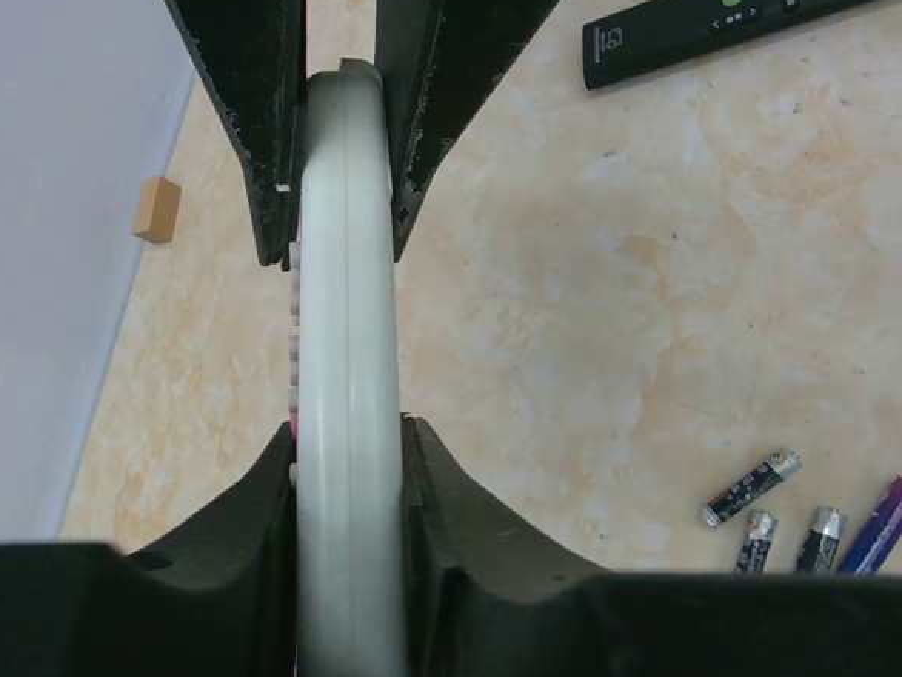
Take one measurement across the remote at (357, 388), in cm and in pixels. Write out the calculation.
Actual size ≈ 1.7 cm
Edge pixels: (290, 391), (398, 387)
Size in the image = √((398 - 290)² + (391 - 387)²) = 108 px
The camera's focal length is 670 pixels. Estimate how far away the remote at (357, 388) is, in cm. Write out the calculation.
Depth = focal length · actual size / size in the image = 670 · 1.7 / 108 = 10.5 cm
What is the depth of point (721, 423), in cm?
28.4
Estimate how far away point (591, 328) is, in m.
0.328
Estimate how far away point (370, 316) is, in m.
0.109
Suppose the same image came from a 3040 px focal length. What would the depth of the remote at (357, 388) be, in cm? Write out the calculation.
Depth = focal length · actual size / size in the image = 3040 · 1.7 / 108 = 47.9 cm
